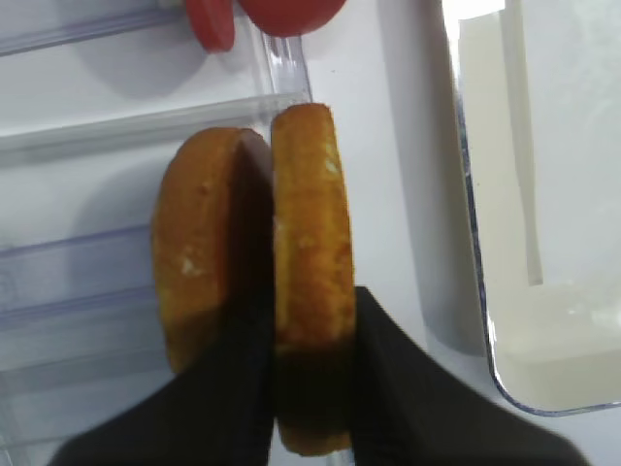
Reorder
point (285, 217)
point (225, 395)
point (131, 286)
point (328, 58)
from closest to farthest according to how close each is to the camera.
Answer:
point (225, 395) < point (285, 217) < point (328, 58) < point (131, 286)

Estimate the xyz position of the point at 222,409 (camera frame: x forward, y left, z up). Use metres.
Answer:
(0.066, 0.012, -0.027)

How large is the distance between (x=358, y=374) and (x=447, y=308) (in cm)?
14.3

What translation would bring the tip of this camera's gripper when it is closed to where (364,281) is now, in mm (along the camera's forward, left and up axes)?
(101, -24, -5)

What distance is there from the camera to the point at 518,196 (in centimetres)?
21.1

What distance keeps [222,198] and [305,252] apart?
0.122 feet

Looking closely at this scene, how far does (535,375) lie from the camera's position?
0.738ft

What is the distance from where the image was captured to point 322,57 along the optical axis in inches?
7.94

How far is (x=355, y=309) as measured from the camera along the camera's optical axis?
0.101 m

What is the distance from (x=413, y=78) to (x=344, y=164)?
4.7cm

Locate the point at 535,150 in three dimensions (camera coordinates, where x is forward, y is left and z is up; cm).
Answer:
(20.7, -9.7, 2.6)

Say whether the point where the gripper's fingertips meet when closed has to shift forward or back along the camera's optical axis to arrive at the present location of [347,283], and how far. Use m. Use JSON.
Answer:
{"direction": "back", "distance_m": 0.026}

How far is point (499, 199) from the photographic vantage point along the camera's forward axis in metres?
0.211

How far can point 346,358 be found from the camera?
0.094m

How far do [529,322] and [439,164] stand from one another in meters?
0.086

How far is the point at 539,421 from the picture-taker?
9.34 inches

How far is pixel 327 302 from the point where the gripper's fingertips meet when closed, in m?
0.031

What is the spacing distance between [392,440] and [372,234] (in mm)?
159

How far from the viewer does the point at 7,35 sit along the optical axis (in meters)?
0.199

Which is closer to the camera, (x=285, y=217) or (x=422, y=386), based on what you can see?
(x=422, y=386)

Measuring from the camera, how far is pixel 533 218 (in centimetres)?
21.3

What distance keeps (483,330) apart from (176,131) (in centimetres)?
16.3

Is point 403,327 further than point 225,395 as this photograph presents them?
Yes

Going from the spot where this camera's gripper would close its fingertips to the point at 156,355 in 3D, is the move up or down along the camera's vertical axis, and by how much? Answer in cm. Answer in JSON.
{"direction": "down", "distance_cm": 4.2}

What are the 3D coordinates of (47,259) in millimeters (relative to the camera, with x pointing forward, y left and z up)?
(219, 121, -22)

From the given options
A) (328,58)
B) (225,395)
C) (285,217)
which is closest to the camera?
(225,395)
